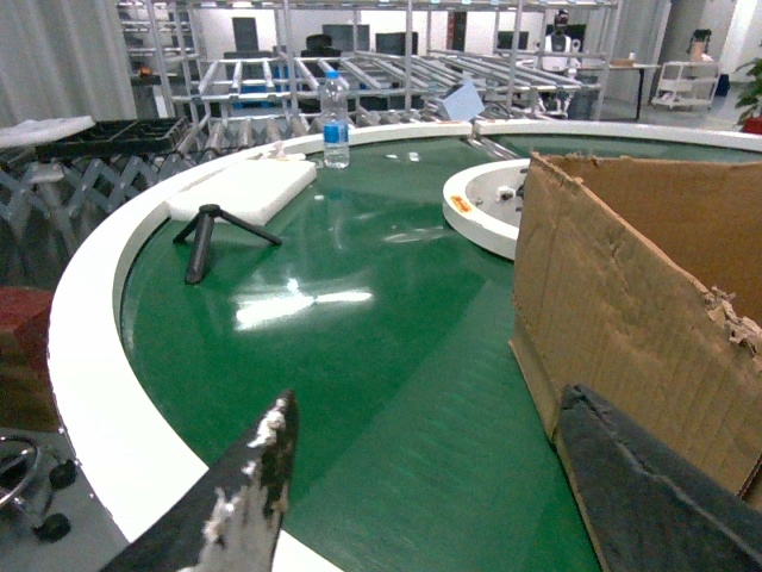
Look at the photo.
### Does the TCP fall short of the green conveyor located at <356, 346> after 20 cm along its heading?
yep

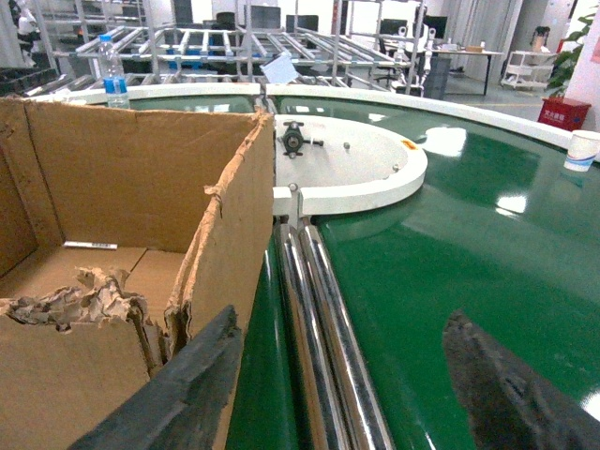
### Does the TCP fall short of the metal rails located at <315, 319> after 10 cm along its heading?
yep

